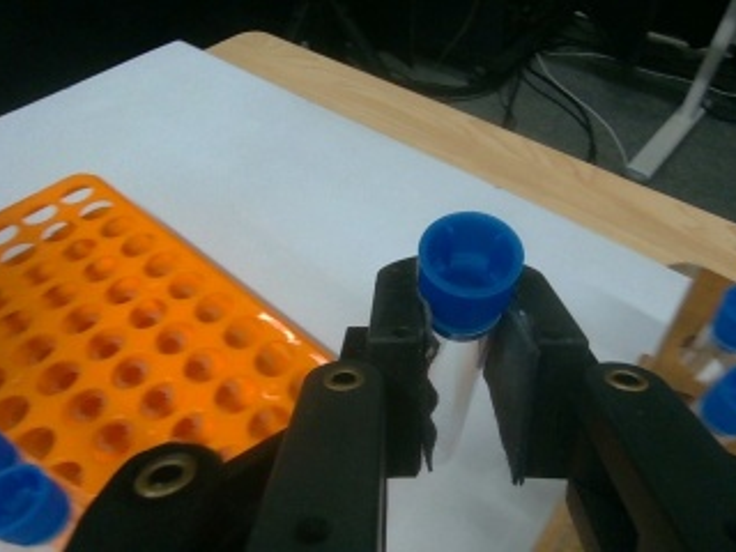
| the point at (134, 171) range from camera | 41 cm |
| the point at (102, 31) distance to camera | 98 cm |
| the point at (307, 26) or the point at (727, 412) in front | the point at (727, 412) |
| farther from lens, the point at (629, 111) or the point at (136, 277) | the point at (629, 111) |
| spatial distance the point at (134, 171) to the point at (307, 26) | 126 cm |
